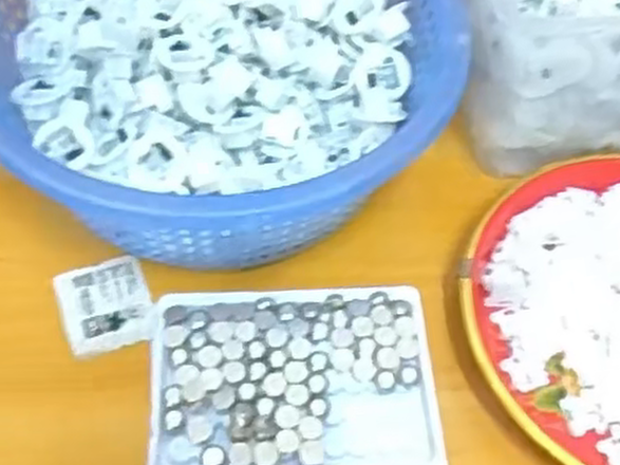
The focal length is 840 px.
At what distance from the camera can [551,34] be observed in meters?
0.444

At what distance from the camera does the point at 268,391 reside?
385 millimetres

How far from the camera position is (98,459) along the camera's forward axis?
1.383 ft

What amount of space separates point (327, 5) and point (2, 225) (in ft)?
0.784

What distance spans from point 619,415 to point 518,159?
0.171 meters

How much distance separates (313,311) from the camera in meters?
0.413

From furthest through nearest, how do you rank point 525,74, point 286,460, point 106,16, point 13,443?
point 106,16, point 525,74, point 13,443, point 286,460

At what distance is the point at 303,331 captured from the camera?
1.330ft

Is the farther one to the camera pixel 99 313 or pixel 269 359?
pixel 99 313

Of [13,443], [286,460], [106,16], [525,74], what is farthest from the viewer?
[106,16]

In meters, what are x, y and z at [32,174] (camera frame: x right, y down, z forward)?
(-0.130, -0.027, 0.390)

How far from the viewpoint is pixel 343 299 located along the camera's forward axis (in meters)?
0.417

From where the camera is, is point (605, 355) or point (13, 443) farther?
point (605, 355)

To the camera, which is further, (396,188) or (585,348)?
(396,188)

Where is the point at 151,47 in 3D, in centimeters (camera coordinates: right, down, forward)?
(-9.5, -11.0, 49.8)

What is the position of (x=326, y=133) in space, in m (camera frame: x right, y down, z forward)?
(0.010, -0.061, 0.518)

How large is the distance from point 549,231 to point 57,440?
29.6 centimetres

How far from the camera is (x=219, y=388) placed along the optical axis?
1.259 ft

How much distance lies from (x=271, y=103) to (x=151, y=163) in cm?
8.4

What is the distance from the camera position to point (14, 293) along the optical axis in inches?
18.54

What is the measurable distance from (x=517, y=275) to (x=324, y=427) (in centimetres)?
16.4

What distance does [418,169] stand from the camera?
1.795ft

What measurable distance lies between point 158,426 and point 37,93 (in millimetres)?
218
